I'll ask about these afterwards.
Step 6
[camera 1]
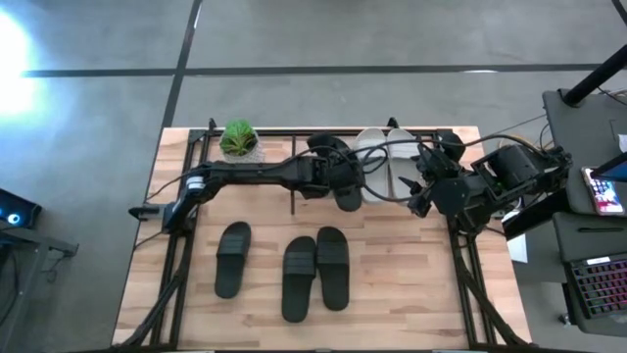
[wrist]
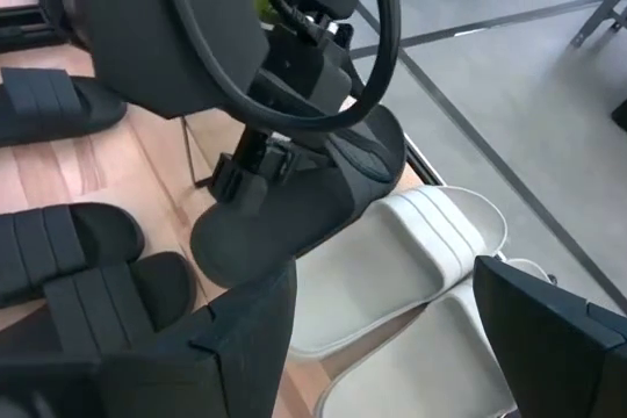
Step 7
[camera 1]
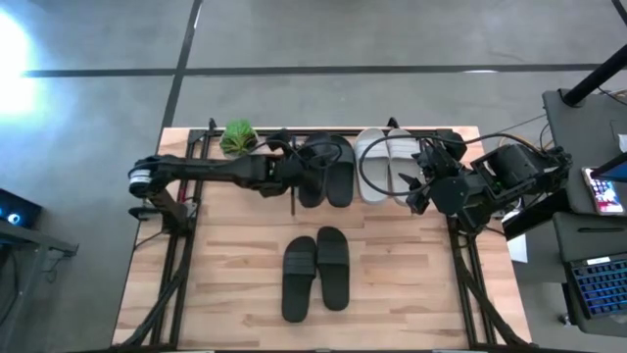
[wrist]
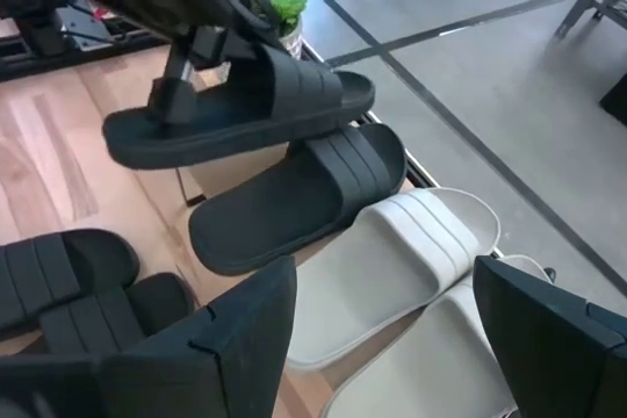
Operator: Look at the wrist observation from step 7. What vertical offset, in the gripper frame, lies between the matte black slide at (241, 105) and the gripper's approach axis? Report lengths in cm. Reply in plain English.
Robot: From the hand camera's perspective, the matte black slide at (241, 105) is offset from the gripper centerline by 2.7 cm up.
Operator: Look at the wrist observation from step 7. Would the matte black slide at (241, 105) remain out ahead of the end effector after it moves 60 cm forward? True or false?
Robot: False.
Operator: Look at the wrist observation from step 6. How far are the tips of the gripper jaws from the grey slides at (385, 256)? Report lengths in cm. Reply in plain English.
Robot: Straight-line range from the fingertips to the grey slides at (385, 256): 23.6 cm.
